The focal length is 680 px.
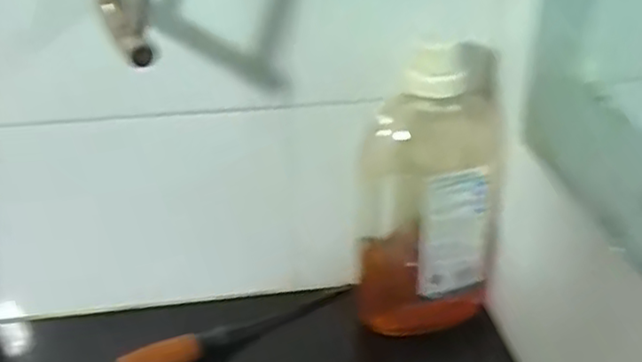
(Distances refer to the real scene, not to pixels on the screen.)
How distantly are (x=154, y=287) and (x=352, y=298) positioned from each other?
0.300m

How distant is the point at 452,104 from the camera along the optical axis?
0.504m

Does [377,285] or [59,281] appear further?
[59,281]

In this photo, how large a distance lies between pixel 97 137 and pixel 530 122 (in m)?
0.348

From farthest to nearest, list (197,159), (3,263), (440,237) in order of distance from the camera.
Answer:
(3,263) > (197,159) > (440,237)

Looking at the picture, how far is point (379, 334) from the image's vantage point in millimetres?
589

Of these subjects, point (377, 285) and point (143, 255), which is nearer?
point (377, 285)

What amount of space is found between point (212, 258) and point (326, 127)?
0.841ft

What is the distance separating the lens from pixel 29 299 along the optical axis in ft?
2.627

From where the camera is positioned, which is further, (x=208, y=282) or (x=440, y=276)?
(x=208, y=282)

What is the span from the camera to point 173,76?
486 millimetres

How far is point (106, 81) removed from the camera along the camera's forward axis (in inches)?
19.12

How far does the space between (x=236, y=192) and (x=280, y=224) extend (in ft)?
0.276

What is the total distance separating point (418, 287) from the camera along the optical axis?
57.1 centimetres

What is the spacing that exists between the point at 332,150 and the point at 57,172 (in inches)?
9.99

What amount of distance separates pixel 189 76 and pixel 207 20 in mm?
65

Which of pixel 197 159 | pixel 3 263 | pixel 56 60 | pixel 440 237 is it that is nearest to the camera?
pixel 56 60

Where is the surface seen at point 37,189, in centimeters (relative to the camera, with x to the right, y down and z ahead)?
(-26.9, 0.8, 64.9)

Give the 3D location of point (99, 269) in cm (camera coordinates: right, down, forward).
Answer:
(-25.2, 10.0, 77.6)

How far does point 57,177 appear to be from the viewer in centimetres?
63.2

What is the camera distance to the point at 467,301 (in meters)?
0.594

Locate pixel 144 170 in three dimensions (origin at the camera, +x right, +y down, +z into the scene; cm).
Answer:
(-16.3, -0.9, 62.9)

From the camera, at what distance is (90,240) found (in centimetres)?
73.3
